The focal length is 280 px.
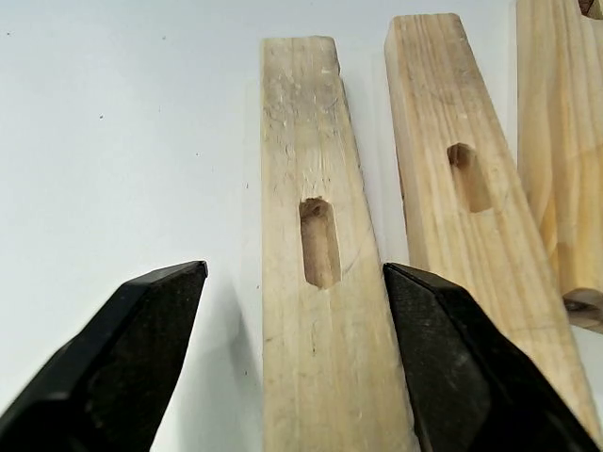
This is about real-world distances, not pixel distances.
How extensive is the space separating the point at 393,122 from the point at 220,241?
102 millimetres

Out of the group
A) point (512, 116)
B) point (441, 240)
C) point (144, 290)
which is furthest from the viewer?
point (512, 116)

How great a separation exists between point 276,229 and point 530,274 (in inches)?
3.52

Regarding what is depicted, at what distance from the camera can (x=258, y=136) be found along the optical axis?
14.1cm

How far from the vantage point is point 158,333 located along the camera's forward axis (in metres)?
0.070

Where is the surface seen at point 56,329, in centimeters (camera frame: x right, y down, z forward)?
(-9.3, 3.1, 10.7)

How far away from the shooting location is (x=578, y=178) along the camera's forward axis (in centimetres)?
11.1

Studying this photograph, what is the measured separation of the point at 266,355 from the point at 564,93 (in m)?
0.167

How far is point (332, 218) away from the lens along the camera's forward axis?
0.337ft

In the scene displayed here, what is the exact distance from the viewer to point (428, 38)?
0.139 m

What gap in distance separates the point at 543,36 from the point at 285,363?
0.203m

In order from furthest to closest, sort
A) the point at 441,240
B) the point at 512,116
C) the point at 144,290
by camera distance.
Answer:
the point at 512,116 → the point at 441,240 → the point at 144,290

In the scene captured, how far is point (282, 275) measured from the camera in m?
0.095

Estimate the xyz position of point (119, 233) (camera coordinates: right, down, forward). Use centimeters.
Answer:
(-7.7, -0.6, 12.1)

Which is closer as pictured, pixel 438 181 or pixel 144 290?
pixel 144 290

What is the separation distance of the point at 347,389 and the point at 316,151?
0.084 meters

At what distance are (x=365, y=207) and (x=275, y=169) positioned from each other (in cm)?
3.7

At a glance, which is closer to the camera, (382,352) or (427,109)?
(382,352)

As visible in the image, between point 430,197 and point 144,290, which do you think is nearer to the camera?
point 144,290

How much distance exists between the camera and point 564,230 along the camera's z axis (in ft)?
0.353

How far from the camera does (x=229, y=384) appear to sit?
10.2cm

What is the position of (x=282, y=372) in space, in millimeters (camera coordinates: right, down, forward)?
(-6, 35, 79)

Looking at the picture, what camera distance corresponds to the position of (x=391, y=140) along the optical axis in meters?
0.144
